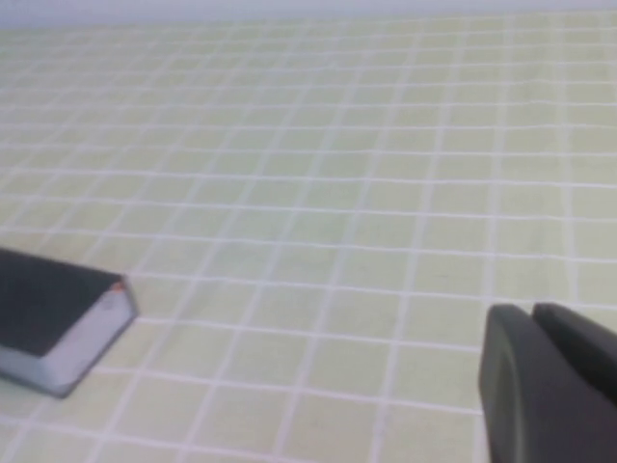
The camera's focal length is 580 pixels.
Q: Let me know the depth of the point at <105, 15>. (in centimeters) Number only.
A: 80.6
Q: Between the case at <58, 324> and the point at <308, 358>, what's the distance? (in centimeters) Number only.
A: 14.5
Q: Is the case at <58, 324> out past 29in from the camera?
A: no
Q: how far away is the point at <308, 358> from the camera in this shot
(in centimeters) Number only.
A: 34.4
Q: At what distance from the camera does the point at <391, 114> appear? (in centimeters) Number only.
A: 54.2
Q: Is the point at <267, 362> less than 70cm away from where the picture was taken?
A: yes
